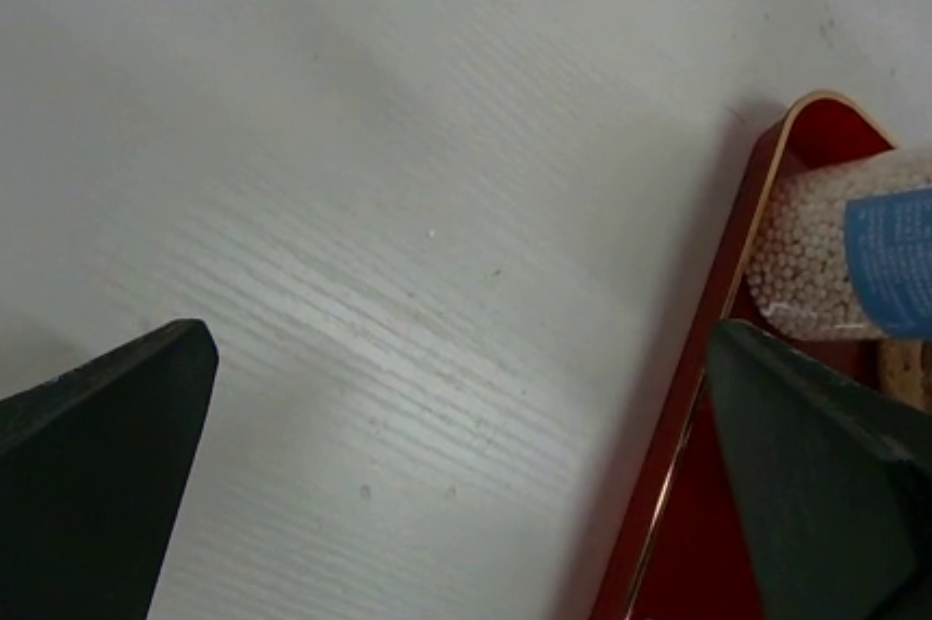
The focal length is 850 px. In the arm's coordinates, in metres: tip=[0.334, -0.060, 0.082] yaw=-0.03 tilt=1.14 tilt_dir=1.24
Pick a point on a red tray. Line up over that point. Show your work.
Red tray: pixel (679, 575)
Spot straight below the gripper: (307, 356)
Gap right in the picture: about 0.120 m
Gap up in the picture: about -0.064 m
Picture right, in the arm's axes = (cos(yaw), sin(yaw)) = (cos(-0.03), sin(-0.03)) = (1.000, -0.030)
Picture up, in the arm's axes = (-sin(yaw), cos(yaw)) = (0.030, 1.000)
Move = gap right * picture right + gap up * picture up = 0.120 * (1.000, -0.030) + (-0.064) * (0.030, 1.000) = (0.118, -0.068) m
Target = tip + move = (0.334, -0.060) + (0.118, -0.068) = (0.452, -0.128) m
Length of the move = sqrt(0.118^2 + (-0.068)^2) = 0.136 m
Lined up already (within 0.02 m)? 0.136 >= 0.02, so no
